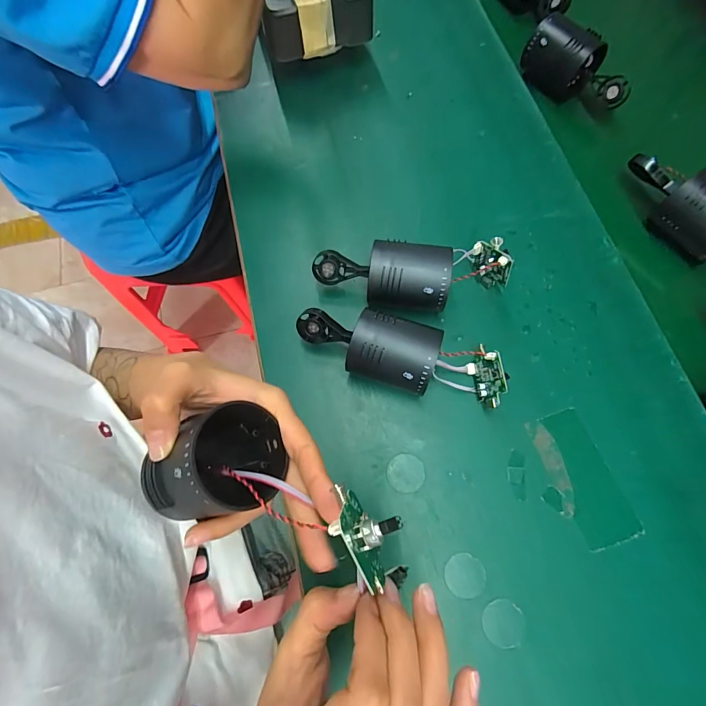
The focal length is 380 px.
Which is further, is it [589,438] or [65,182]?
[65,182]

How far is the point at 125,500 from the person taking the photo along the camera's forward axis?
10.15 inches

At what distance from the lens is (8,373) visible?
23.4cm

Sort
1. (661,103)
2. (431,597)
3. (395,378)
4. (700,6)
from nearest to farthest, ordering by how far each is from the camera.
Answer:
(431,597) < (395,378) < (700,6) < (661,103)

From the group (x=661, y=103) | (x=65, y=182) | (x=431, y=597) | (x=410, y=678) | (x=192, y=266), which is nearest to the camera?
(x=410, y=678)

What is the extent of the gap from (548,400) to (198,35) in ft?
1.349

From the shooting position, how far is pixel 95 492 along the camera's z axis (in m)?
0.240

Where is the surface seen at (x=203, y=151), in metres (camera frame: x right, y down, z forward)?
(-0.208, -0.280, 0.529)

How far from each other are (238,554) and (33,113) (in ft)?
1.591

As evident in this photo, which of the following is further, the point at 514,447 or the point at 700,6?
the point at 700,6

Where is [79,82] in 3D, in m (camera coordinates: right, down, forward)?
(-0.276, -0.273, 0.385)

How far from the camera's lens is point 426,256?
1.006 feet

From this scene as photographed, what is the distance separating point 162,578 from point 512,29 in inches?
28.38

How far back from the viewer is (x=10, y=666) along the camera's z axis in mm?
171

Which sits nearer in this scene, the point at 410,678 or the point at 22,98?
the point at 410,678

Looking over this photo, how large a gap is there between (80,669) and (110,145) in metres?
0.493

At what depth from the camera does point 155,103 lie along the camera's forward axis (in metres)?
0.438

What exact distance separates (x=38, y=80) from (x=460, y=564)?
0.572 meters

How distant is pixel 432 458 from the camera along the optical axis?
30.6cm

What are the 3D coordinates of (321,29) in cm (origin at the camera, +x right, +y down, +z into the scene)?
(-3.3, -33.9, 40.0)

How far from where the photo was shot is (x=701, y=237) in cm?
34.0

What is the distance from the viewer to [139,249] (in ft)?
1.749

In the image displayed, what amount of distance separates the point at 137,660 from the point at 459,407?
26.9cm
